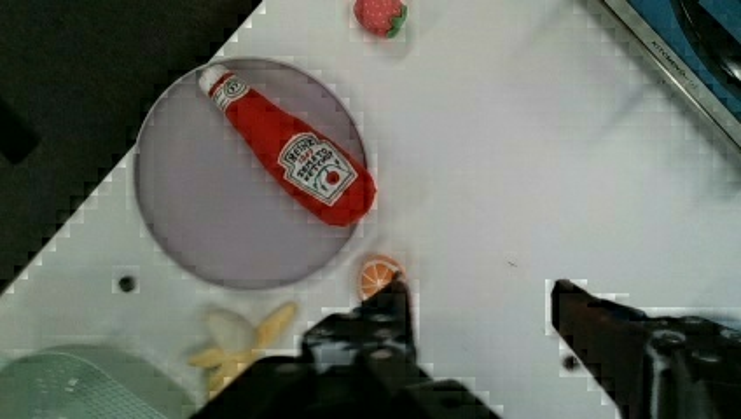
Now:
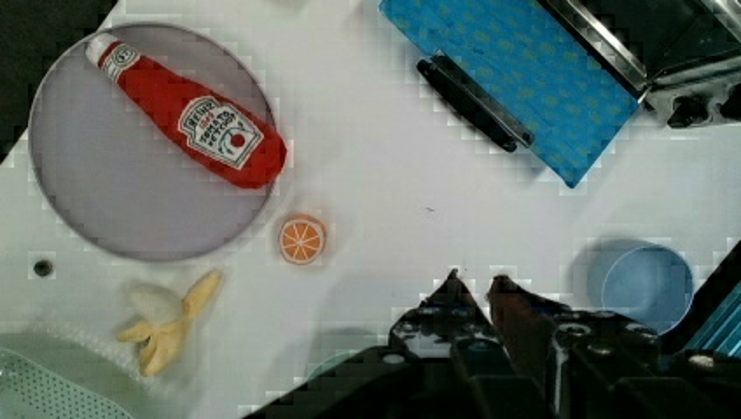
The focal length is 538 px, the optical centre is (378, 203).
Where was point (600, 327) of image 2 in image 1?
on the gripper
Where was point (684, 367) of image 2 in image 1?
on the gripper
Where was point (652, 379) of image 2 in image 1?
on the gripper
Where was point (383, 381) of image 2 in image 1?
on the gripper
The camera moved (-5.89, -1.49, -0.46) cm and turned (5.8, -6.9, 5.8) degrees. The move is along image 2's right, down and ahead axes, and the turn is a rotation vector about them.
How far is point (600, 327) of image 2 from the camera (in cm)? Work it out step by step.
In image 1: it moves with the camera, so can't triangulate
Estimated depth ≈ 12.8 cm
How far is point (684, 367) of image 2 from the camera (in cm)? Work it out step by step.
In image 1: it moves with the camera, so can't triangulate
Estimated depth ≈ 10.3 cm
